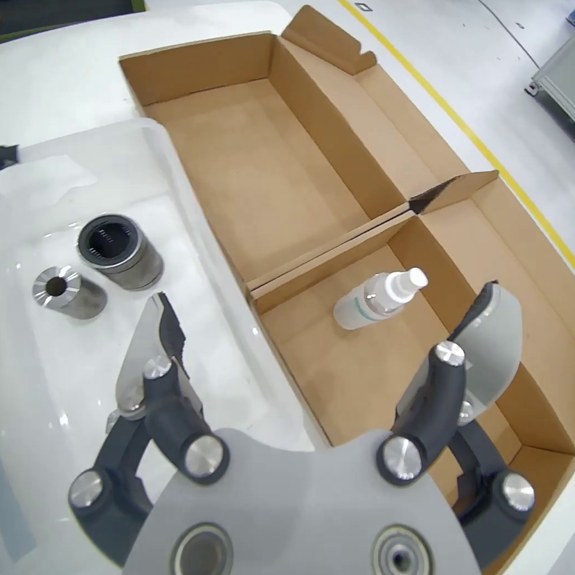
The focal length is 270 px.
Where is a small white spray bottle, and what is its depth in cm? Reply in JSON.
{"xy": [381, 299], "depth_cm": 21.4}
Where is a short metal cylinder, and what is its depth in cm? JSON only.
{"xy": [68, 290], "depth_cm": 21.6}
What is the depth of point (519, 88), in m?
1.88
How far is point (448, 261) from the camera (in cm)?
29.5
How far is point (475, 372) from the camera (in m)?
0.09
